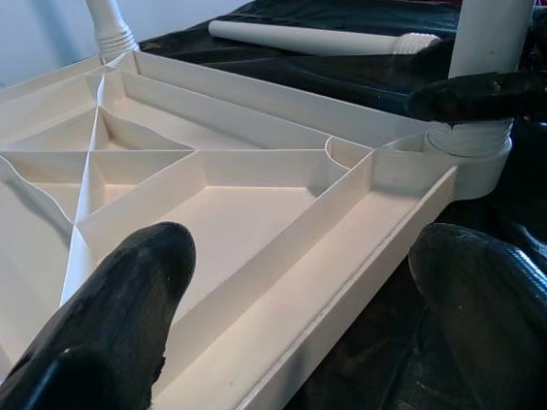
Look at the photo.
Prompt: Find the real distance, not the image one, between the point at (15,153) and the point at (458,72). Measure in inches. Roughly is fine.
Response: 12 inches

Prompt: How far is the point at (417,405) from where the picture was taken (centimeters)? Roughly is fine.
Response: 15 centimeters

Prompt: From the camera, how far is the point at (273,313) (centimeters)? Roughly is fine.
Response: 18 centimeters

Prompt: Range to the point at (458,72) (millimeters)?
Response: 221 millimeters

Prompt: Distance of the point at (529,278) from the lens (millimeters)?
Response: 69 millimeters

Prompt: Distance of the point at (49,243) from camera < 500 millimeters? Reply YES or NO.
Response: YES

